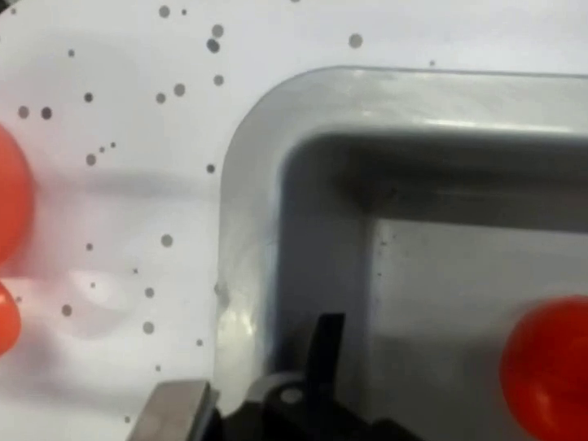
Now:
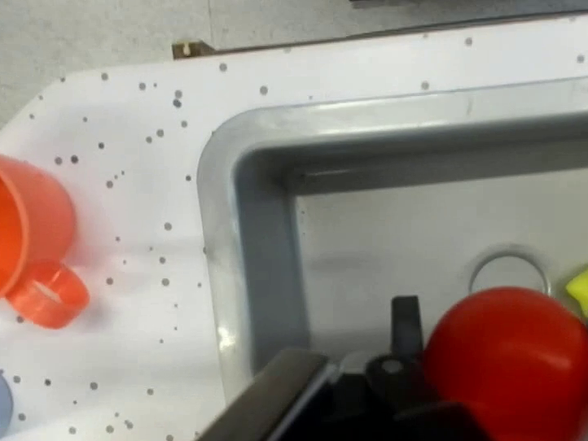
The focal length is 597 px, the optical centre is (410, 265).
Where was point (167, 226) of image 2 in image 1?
[165, 240]
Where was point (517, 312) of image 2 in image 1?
moved
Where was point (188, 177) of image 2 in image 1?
[210, 167]
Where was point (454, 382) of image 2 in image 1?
moved
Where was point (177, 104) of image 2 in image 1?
[212, 46]
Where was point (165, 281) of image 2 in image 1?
[149, 327]
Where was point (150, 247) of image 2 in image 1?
[134, 269]
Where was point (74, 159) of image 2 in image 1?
[46, 114]
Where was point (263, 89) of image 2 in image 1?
[354, 39]
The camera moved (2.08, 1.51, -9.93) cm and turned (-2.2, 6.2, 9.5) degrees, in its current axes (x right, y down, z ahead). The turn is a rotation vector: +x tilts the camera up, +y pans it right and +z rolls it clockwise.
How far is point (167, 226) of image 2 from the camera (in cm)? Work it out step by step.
Same point in image 1: (165, 240)
Lens distortion: small
Corrected for the turn = (165, 240) rotated by (2.2, -6.2, -9.5) degrees = (83, 264)
Shift in x = 83 - 167 = -84 px
Pixels from centre = 83 - 410 = -327 px
Depth = (focal length * move right - pixels from centre * move ahead) / shift = (597 * 2.08 - (-327) * (-9.93)) / (-84) = (1241.76 - 3247.11) / (-84) = -2005.35 / (-84) = 23.9 cm
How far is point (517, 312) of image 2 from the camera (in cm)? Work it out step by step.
Same point in image 1: it moved, so can't triangulate
Depth by eye ≈ 15.0 cm
